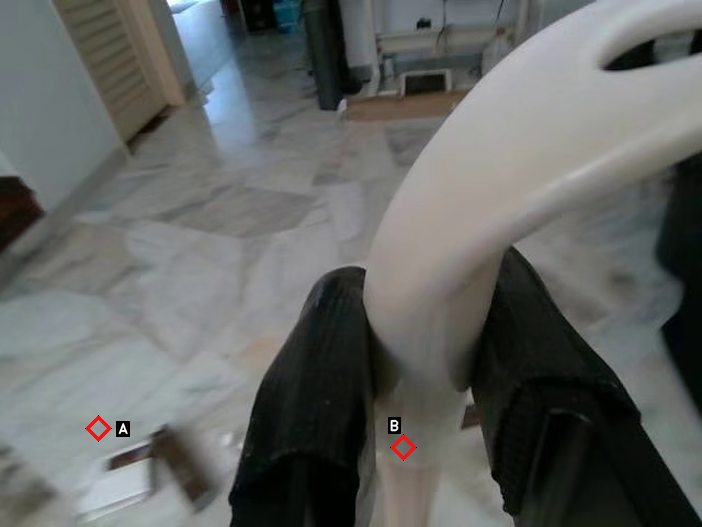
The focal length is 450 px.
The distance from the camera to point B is 9.4 centimetres.
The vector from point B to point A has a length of 106.8 centimetres.
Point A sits 94.6 centimetres from the camera.
